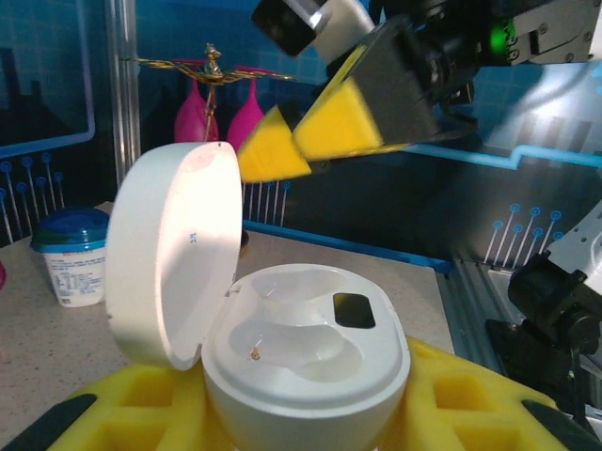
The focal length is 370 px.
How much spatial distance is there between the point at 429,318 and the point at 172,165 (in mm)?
547

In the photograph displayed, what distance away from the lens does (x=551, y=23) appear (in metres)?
0.245

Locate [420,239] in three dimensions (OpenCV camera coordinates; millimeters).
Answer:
(246, 29, 750)

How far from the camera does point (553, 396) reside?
41.5 centimetres

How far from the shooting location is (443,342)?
496mm

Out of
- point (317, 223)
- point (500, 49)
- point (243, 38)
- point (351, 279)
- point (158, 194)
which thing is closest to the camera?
point (158, 194)

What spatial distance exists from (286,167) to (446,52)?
5.54 inches

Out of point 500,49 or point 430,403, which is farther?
point 500,49

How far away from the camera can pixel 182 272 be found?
77 mm

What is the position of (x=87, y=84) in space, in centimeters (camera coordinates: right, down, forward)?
(-40.2, -26.5, 68.2)

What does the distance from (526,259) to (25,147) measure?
92.4cm

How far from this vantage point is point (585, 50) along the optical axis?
0.261 meters

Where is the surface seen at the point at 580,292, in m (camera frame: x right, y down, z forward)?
(0.284, 0.069, 0.368)

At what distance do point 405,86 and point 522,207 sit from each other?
2.049 ft

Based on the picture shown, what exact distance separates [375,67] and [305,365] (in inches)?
5.89

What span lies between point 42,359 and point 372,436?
0.450 m

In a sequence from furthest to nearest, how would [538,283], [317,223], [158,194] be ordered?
1. [317,223]
2. [538,283]
3. [158,194]

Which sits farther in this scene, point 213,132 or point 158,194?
point 213,132

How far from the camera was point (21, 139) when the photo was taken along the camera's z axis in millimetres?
581

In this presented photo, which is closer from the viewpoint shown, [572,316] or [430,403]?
[430,403]

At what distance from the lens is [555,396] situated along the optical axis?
0.415 m

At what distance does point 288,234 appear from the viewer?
790mm

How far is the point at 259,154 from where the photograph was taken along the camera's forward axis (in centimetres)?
26.8
